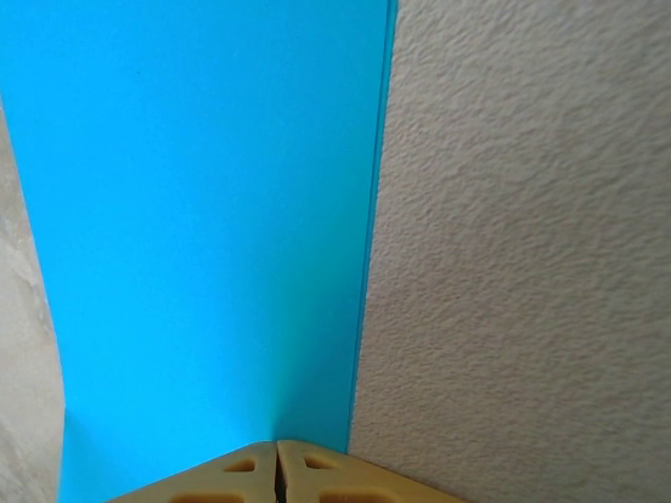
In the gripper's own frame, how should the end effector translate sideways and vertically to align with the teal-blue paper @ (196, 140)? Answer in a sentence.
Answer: Move the gripper 1 cm left and 6 cm up.
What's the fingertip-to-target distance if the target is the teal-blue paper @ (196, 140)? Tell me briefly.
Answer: Roughly 6 cm.
